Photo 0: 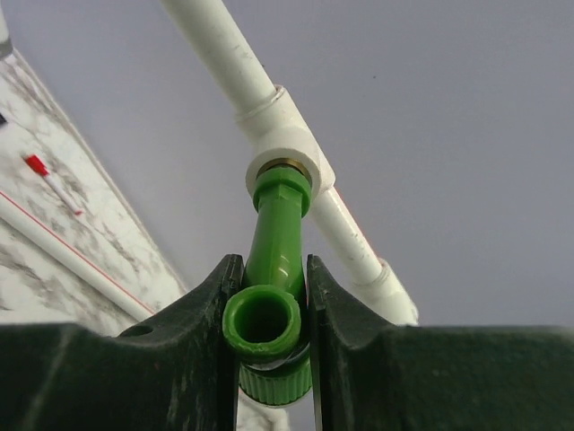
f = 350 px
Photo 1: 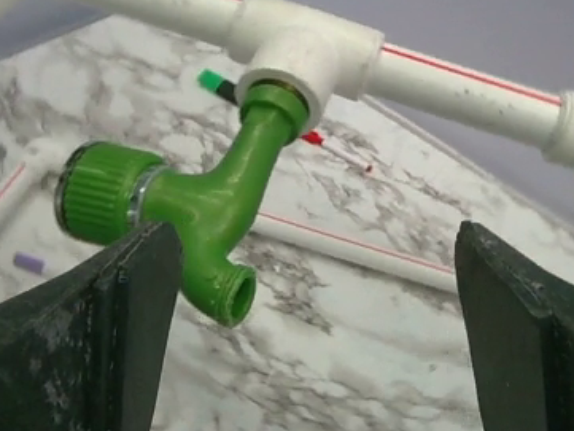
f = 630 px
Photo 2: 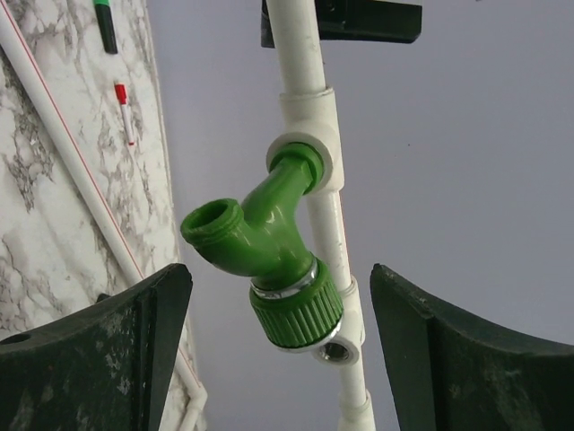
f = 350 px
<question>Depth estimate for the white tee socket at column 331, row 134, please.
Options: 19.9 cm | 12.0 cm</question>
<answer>19.9 cm</answer>
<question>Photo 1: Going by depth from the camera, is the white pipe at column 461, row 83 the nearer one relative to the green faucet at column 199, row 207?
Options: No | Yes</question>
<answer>No</answer>
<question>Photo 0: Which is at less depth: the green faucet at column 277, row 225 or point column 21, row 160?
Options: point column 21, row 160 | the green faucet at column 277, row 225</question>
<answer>the green faucet at column 277, row 225</answer>
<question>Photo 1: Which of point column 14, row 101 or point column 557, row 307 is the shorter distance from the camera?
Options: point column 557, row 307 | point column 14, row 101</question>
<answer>point column 557, row 307</answer>
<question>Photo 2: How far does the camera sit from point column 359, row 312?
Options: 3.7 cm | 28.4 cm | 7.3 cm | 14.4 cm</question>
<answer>28.4 cm</answer>
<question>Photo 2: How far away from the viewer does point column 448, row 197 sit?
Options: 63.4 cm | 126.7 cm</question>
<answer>63.4 cm</answer>
